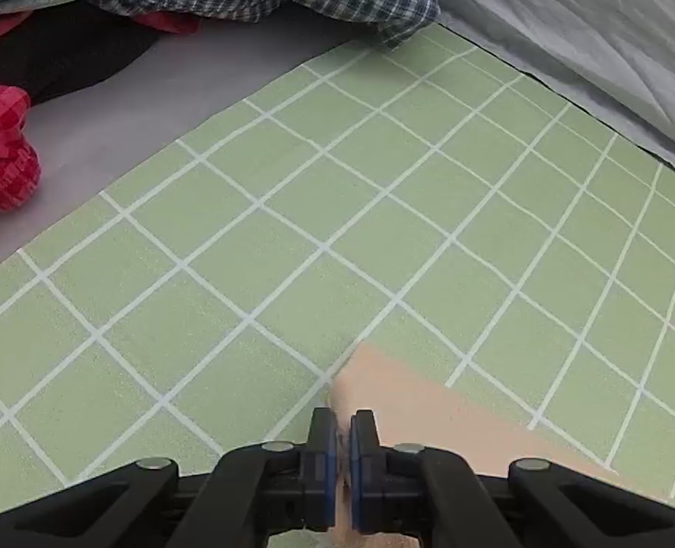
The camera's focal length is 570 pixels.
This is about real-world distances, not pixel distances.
Measured point to point, the point at [374, 186] and the point at [125, 391] are 146 mm apart.
The z-distance from the camera to the point at [268, 195] is 252 mm.
Looking through the camera, the point at [408, 309] is about 231 mm away.
The point at [125, 391] appears at a camera distance of 190 mm.
Of the point at [538, 524] and the point at [374, 186], the one sitting further away is the point at [374, 186].
Between the point at [141, 442] and the point at [137, 493], the greater distance from the camera belongs to the point at [141, 442].
The distance from the point at [268, 195] to the point at [141, 442] is 122 mm.
distance from the point at [408, 309] to the point at [538, 524] is roughly 155 mm
